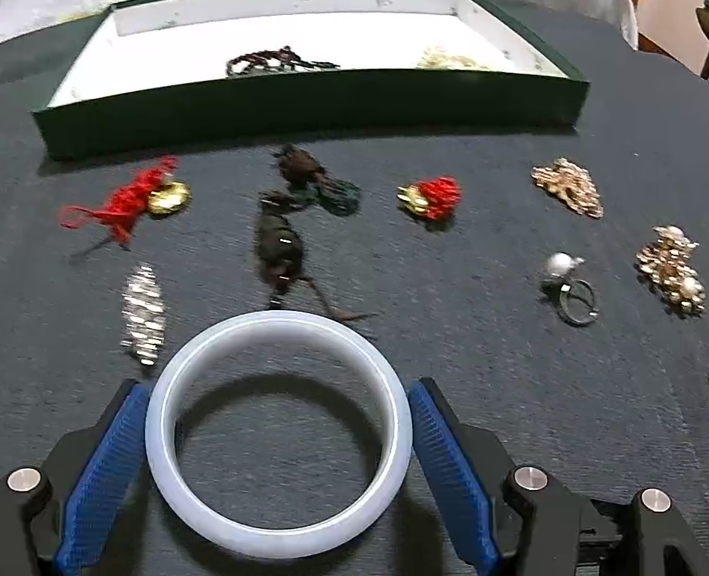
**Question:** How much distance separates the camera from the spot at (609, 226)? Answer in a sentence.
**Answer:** Relative to the camera, the spot at (609, 226) sits at a depth of 21.3 centimeters.

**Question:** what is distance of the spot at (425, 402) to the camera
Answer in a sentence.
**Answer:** The distance between the lens and the spot at (425, 402) is 10.7 centimeters.

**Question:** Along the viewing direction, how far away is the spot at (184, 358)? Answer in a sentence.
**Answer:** In this image, the depth of the spot at (184, 358) is roughly 11.6 centimeters.

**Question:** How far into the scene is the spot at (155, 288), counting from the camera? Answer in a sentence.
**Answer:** The z-distance from the camera to the spot at (155, 288) is 16.2 centimeters.

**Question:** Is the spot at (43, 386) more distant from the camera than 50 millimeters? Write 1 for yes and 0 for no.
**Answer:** 1

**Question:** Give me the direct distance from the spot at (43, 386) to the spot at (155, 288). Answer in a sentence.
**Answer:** The real-world distance between the spot at (43, 386) and the spot at (155, 288) is approximately 5.7 centimeters.

